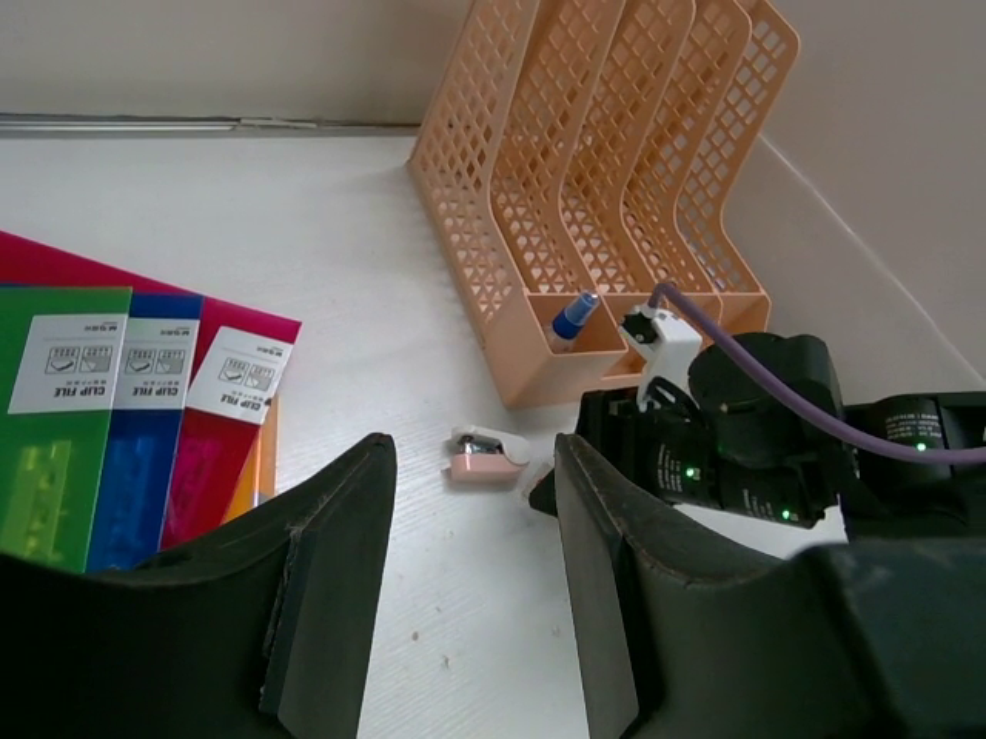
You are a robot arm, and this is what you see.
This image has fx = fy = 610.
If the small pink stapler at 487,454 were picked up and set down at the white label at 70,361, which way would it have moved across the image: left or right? left
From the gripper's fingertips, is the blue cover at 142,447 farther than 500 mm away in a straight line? no
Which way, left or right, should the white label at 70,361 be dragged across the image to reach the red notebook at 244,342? right
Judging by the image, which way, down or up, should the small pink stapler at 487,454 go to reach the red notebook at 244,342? up
